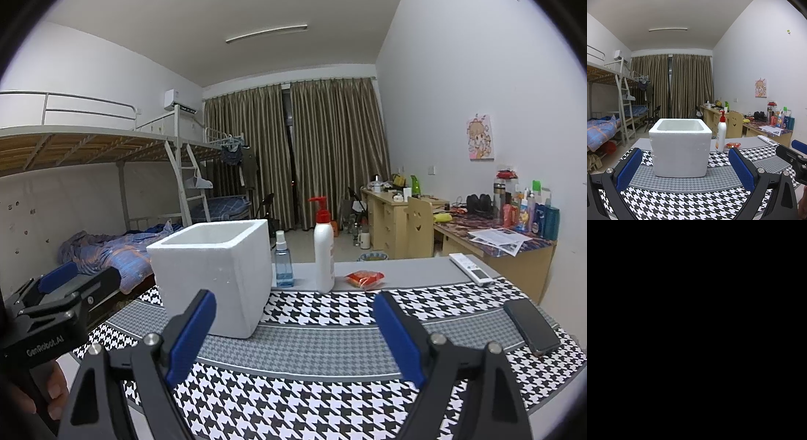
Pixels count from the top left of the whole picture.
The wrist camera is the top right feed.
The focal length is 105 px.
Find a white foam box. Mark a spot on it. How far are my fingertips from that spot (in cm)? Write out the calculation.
Where the fingertips would meet: pixel (684, 145), depth ≈ 13.1 cm
White foam box: pixel (681, 149), depth ≈ 27.6 cm
Forward = object depth - fingertip depth = 27.6 - 13.1 = 14.5 cm
Right of the fingertips ≈ -1.1 cm
Down from the fingertips ≈ 5.0 cm
Distance = √(forward² + right² + down²) = √(14.5² + (-1.1)² + 5.0²) = 15.4 cm
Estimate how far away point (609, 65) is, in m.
2.220
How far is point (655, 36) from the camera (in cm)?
260.7
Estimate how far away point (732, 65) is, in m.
2.233
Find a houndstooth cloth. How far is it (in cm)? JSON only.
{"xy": [677, 201], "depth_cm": 20.2}
